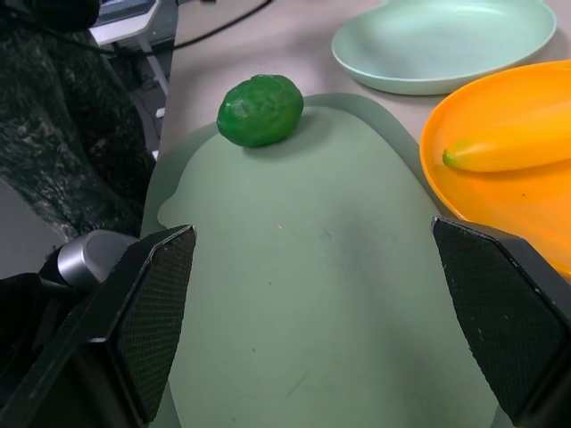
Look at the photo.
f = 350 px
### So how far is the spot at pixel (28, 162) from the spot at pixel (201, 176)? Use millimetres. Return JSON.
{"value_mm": 378}

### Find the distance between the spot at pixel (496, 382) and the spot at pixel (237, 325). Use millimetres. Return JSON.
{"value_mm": 149}

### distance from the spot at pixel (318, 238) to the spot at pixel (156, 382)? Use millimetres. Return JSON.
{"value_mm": 165}

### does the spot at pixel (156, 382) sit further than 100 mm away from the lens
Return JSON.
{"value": false}

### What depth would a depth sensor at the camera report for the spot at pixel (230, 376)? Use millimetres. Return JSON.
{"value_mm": 183}

